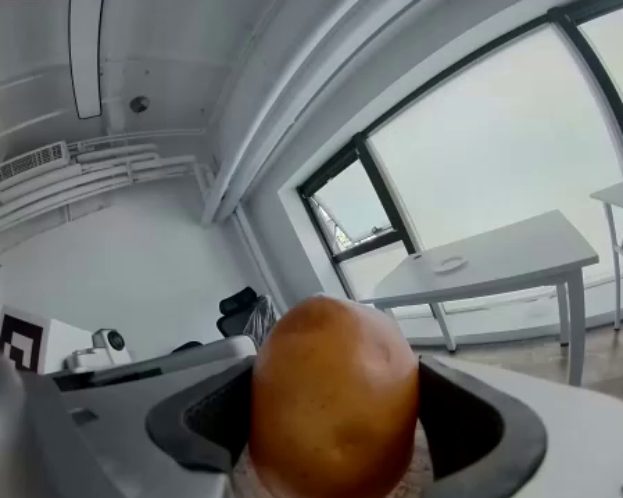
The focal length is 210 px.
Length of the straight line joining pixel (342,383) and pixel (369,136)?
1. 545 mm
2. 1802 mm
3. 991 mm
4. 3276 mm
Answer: 2.
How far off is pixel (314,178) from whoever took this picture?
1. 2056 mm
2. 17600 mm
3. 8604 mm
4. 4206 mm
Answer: 1.
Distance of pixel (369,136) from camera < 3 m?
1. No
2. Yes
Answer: 2.
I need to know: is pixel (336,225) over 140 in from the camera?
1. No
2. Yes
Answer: 1.
